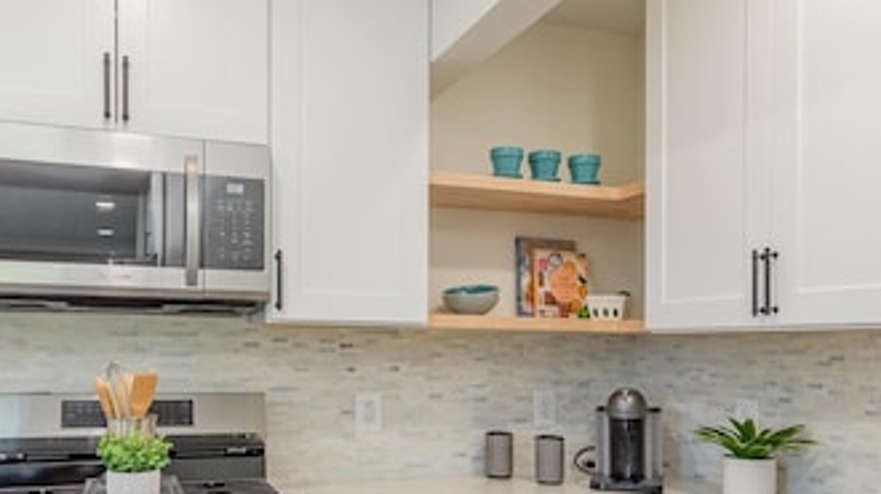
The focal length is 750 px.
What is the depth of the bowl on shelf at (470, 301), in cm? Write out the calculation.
Edges: (441, 299), (499, 299)
Actual span ≈ 18.1 cm
Apparent span = 499 - 441 = 58 px
Depth = focal length * actual span / apparent span = 750 * 18.1 / 58 = 234.1 cm
